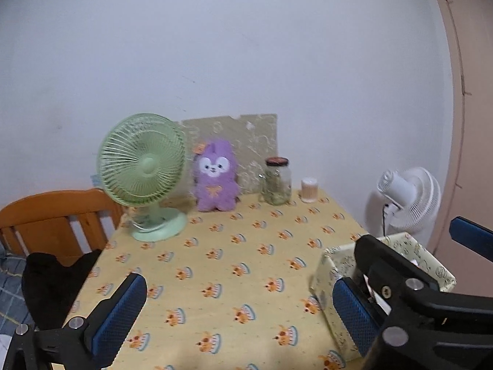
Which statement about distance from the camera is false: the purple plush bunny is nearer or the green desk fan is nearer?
The purple plush bunny is nearer
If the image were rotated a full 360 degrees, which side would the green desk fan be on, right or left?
Left
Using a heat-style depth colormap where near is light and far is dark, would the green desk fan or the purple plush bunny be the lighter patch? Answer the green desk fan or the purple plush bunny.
The green desk fan
